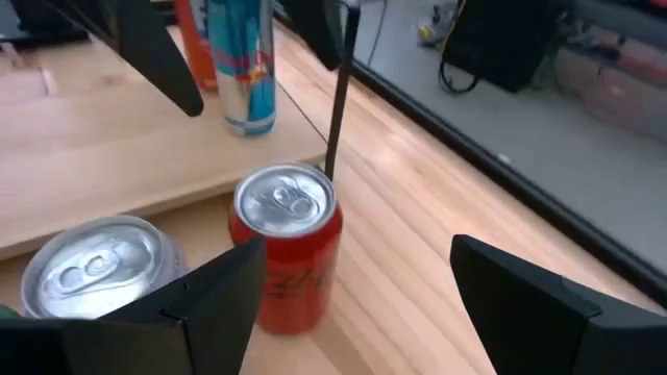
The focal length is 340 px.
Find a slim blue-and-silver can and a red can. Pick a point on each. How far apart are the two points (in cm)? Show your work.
Slim blue-and-silver can: at (240, 17), depth ≈ 25.3 cm
Red can: at (286, 209), depth ≈ 17.3 cm
Offset in the image plane ≈ 14.7 cm
Depth offset = 25.3 − 17.3 = 8.0 cm
Straight-line distance = √(offset in the image plane² + depth offset²) = √(14.7² + 8.0²) = 16.7 cm
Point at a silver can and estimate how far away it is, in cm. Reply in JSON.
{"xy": [109, 260], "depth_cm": 14.6}
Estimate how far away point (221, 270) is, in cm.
7.8
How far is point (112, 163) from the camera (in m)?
0.29
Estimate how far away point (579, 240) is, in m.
0.33
